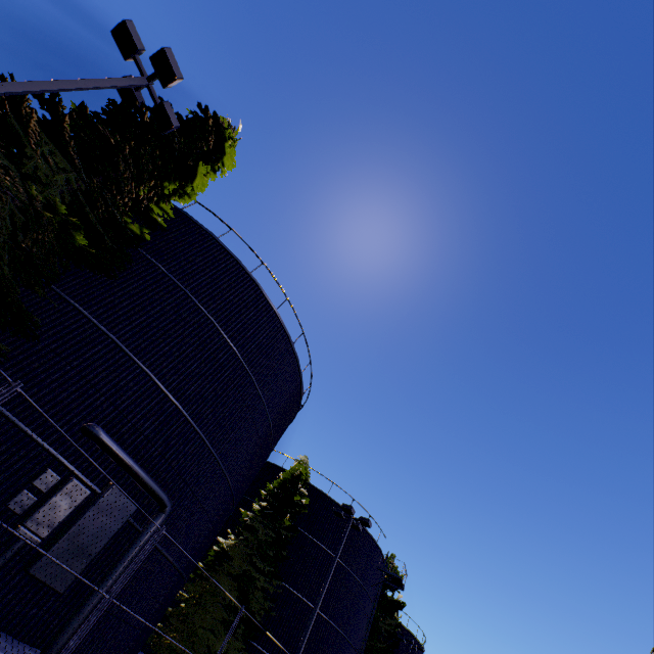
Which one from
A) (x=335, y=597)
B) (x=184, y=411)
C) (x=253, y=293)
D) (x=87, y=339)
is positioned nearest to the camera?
(x=87, y=339)

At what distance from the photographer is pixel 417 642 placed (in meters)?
36.6

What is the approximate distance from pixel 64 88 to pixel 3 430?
27.1 ft

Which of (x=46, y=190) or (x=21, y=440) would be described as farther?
(x=21, y=440)

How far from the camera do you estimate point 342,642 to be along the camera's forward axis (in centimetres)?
2158

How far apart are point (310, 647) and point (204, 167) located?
26.5 metres

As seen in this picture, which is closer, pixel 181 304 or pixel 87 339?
pixel 87 339

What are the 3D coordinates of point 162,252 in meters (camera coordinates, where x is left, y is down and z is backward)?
(6.41, -2.90, -12.78)

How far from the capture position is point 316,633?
66.9 feet

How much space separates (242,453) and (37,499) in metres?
7.05

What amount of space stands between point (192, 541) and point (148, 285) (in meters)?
9.68

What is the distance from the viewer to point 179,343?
11.7 m

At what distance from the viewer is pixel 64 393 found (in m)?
9.13

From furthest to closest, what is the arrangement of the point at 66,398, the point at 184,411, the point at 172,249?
the point at 172,249 > the point at 184,411 > the point at 66,398

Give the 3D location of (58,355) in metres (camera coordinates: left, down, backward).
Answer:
(7.70, 0.81, -9.38)

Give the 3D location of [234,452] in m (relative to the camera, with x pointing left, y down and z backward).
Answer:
(3.82, 5.17, -13.52)

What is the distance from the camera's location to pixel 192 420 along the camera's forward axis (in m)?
11.6

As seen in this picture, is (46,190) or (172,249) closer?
(46,190)

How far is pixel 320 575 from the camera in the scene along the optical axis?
72.1ft

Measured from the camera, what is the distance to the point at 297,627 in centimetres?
1992

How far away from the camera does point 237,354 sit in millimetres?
13461

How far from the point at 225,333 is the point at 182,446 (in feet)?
14.4

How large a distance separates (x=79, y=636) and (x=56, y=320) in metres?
7.89
